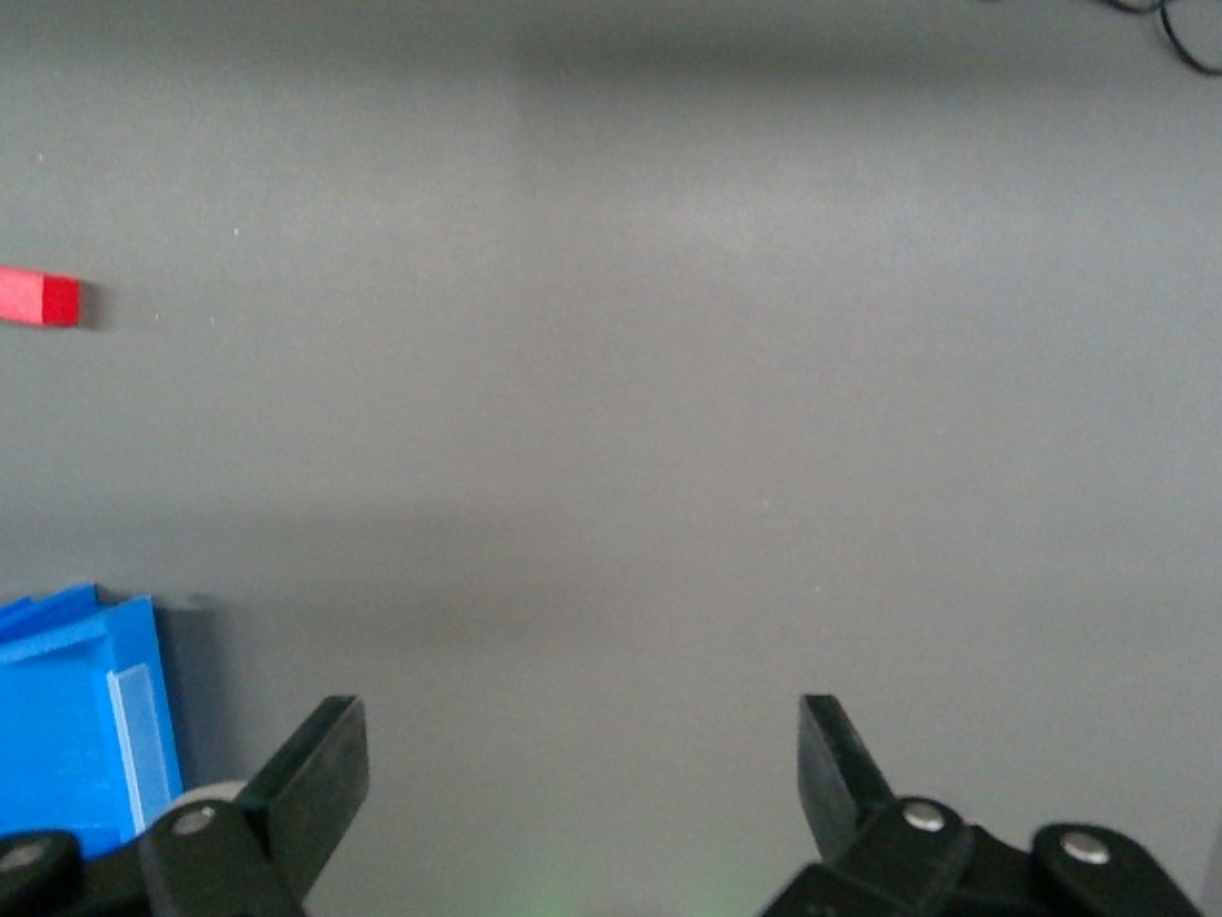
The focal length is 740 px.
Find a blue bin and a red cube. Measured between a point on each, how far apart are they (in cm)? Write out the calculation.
Blue bin: at (77, 709), depth: about 61.2 cm
Red cube: at (39, 298), depth: about 52.8 cm
Offset in the image plane: about 32.7 cm
Depth offset = 61.2 - 52.8 = 8.4 cm
Straight-line distance = sqrt(offset in the image plane^2 + depth offset^2) = sqrt(32.7^2 + 8.4^2) = 33.8 cm
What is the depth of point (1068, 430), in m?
0.580
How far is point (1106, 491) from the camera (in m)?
0.589
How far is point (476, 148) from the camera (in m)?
0.539
